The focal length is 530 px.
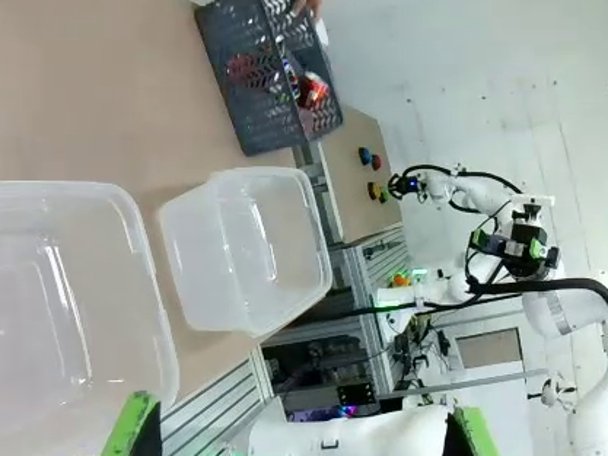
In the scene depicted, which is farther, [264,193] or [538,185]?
[538,185]

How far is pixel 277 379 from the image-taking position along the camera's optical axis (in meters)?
2.271

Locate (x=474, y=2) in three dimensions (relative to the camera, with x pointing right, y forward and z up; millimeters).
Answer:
(1250, 3510, 1669)

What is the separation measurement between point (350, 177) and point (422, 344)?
3.116 ft

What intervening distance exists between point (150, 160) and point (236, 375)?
0.503m

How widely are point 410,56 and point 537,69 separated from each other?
0.933m

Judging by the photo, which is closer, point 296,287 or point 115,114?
point 115,114

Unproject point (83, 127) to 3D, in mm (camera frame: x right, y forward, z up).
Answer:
(-253, 571, 121)

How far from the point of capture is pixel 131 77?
673 millimetres

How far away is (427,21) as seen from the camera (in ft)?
11.999

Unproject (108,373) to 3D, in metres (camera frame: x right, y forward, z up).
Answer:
(-0.206, 0.517, -0.152)

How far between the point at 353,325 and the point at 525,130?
7.353ft

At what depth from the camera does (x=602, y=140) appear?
3.274m

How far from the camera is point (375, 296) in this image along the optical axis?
2.208m

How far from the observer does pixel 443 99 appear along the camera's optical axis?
368.4 centimetres

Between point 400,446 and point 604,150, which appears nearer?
point 400,446

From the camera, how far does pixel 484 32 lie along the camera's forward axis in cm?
351.4

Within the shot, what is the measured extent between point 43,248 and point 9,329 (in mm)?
94

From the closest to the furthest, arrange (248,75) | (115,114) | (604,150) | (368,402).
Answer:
(115,114) → (248,75) → (368,402) → (604,150)

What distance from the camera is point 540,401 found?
11.219 ft

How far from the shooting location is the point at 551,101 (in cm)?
339.1

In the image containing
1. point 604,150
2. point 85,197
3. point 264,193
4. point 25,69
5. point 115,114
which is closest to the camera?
point 85,197

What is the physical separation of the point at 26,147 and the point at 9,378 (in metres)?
0.231
